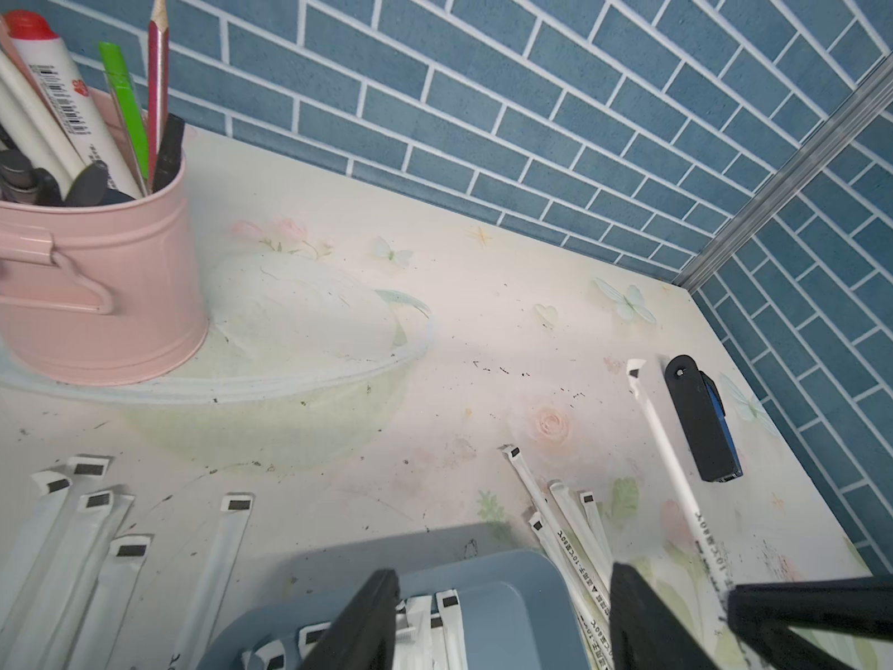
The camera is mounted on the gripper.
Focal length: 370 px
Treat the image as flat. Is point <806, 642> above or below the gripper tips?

below

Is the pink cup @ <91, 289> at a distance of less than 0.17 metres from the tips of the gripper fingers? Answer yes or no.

no

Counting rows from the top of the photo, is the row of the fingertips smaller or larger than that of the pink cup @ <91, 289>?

larger

